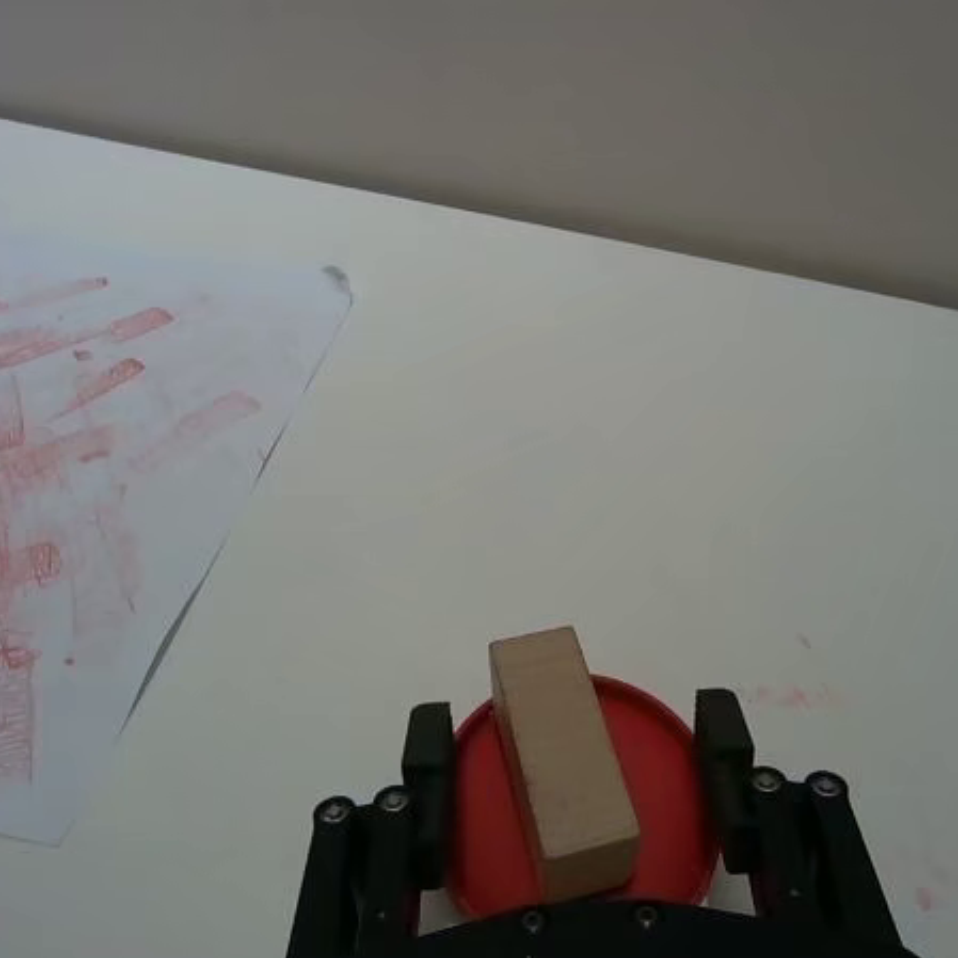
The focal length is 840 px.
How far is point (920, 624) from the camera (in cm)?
22.7
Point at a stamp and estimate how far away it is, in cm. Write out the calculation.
Position in the image: (562, 760)
Opposite edges: (517, 775), (614, 749)
Size in the image = √((614 − 517)² + (775 − 749)²) = 100 px
True size ≈ 1.9 cm
Depth = focal length × true size ÷ size in the image = 840 × 1.9 ÷ 100 = 16.0 cm
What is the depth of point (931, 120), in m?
0.275
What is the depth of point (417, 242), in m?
0.325
